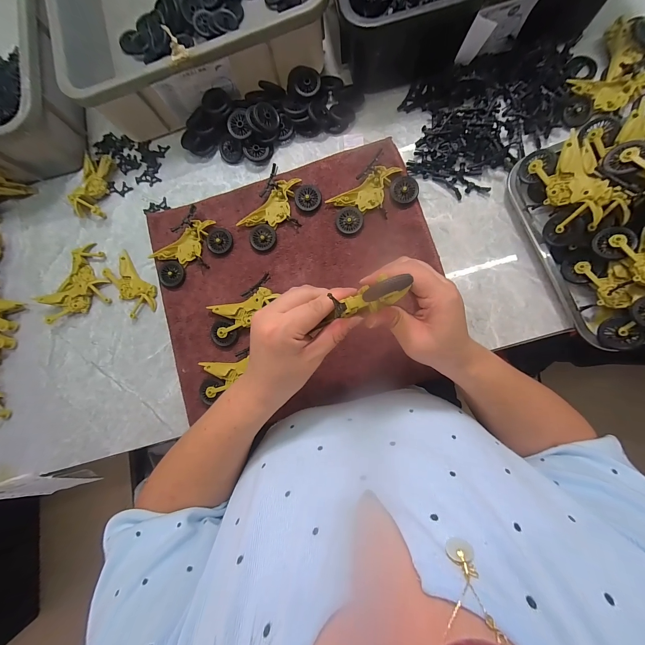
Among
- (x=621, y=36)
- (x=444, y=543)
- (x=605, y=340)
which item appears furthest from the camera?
(x=621, y=36)

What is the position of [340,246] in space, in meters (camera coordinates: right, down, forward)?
(0.025, -0.105, 0.380)

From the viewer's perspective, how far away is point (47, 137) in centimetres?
37.9

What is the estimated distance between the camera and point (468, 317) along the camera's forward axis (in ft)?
1.171

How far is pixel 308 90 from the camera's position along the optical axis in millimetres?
384

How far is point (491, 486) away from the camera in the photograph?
0.204 m

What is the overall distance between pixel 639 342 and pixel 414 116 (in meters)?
0.397

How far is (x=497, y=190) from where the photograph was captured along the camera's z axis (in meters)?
0.373

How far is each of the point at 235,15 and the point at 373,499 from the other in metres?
0.684

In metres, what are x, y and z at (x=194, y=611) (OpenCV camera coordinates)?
(-0.083, 0.189, 0.179)

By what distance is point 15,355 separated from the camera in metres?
0.431

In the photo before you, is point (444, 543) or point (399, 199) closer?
point (444, 543)

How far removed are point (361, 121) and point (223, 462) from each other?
48.0 cm

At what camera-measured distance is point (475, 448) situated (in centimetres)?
23.4

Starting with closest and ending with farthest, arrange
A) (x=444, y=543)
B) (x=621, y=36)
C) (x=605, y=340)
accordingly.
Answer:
(x=444, y=543) < (x=605, y=340) < (x=621, y=36)

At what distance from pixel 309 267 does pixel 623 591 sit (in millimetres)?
371

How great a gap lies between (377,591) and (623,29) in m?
0.682

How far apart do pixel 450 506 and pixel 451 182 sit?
383 millimetres

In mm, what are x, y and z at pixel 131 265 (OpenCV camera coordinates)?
(-291, -87, 417)

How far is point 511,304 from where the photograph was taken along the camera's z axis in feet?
1.161

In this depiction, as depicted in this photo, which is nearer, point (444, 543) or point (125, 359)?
point (444, 543)

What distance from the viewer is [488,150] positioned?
0.360m
